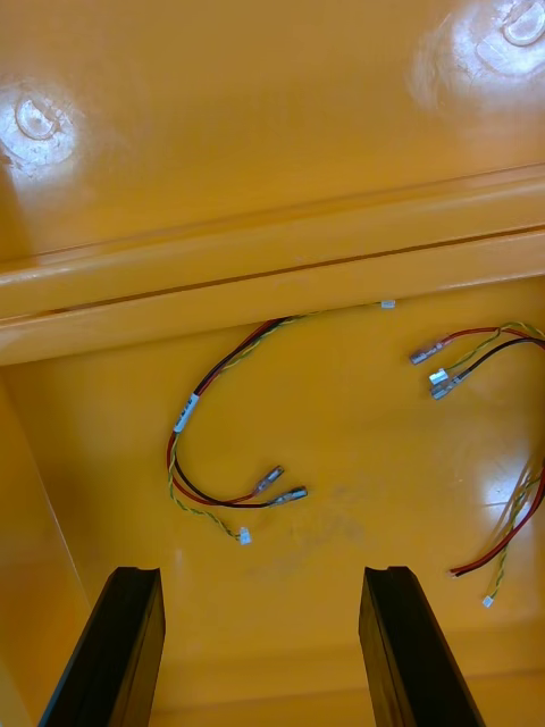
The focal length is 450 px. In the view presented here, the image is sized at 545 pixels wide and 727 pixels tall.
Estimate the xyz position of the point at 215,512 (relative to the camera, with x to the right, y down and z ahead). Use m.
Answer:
(-0.027, 0.084, 0.252)

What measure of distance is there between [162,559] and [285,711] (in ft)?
0.463

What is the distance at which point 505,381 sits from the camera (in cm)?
22.7

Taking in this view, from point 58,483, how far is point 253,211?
179mm

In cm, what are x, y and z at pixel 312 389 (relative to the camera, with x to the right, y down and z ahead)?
(2.5, 1.3, 22.9)

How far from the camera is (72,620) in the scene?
0.861ft

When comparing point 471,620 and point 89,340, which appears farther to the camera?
point 471,620

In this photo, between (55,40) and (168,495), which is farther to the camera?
(168,495)

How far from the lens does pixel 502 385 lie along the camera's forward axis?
22.8cm

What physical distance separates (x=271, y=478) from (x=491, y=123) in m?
0.197

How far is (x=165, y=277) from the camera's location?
0.490 ft

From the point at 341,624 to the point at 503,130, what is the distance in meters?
0.283

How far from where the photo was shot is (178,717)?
0.986 feet

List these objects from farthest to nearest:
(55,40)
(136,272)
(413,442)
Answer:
(413,442), (55,40), (136,272)

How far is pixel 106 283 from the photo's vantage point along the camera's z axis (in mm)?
150

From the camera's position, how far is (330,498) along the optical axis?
0.249 m

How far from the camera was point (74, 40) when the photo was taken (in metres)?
0.182

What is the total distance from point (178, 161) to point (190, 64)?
0.038 meters

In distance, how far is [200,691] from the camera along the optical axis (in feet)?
0.972

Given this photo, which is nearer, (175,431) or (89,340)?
(89,340)

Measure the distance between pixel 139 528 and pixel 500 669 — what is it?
252 millimetres

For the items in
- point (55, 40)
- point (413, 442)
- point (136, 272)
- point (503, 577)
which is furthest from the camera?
point (503, 577)

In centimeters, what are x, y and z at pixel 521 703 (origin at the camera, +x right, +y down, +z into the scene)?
(16.5, 21.7, 28.3)
